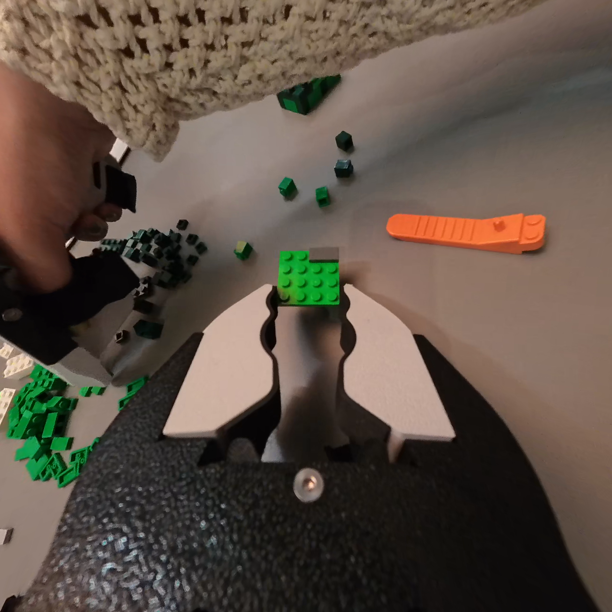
Pixel x=294, y=243 and pixel x=393, y=289 differ in depth, and the closer of them is pixel x=393, y=289.
Pixel x=509, y=444 and pixel x=485, y=30 sit about 0.282 meters from each other.
A string stretched from pixel x=10, y=399 to pixel x=393, y=289 would measure 0.298 meters.
Pixel x=90, y=367 and pixel x=438, y=236 are 0.218 meters apart.
Between pixel x=10, y=399 and pixel x=438, y=236, the one closer to the camera is pixel x=438, y=236.
